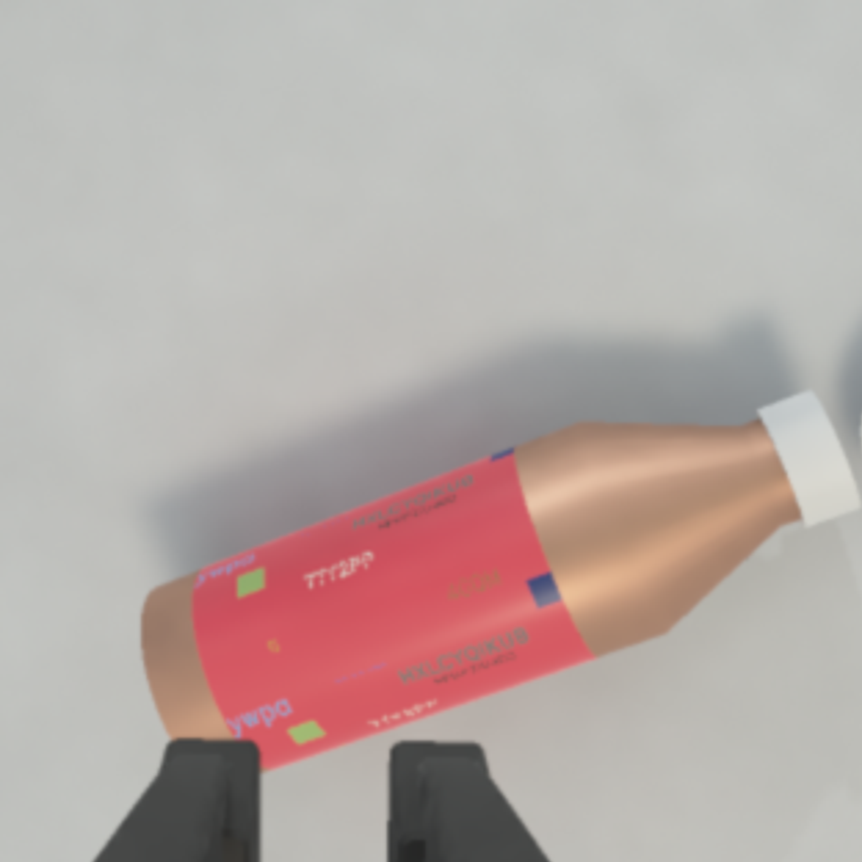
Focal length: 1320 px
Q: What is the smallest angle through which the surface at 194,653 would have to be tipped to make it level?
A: Approx. 28 degrees
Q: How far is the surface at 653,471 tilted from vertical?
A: Approx. 46 degrees
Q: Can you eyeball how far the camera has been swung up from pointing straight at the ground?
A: Approx. 11 degrees
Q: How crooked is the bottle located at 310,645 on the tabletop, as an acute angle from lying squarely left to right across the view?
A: Approx. 23 degrees
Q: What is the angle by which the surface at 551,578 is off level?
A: Approx. 2 degrees
